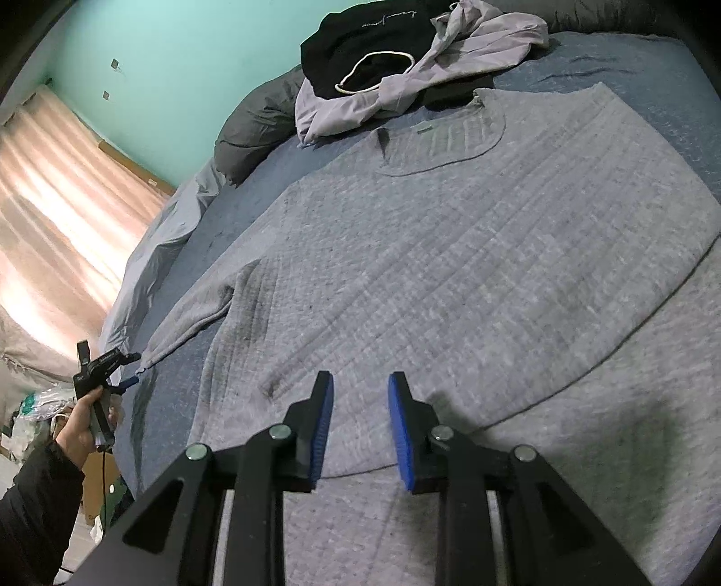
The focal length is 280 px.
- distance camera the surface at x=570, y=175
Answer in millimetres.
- 138 mm from the camera.
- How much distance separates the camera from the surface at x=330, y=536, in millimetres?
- The depth is 125 mm.
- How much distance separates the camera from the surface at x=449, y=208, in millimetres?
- Looks like 198 mm.
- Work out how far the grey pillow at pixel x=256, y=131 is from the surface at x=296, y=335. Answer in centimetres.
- Somewhere around 82.4 cm.
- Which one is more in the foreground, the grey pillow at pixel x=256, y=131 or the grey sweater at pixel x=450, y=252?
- It's the grey sweater.
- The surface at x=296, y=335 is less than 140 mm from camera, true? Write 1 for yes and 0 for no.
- 0
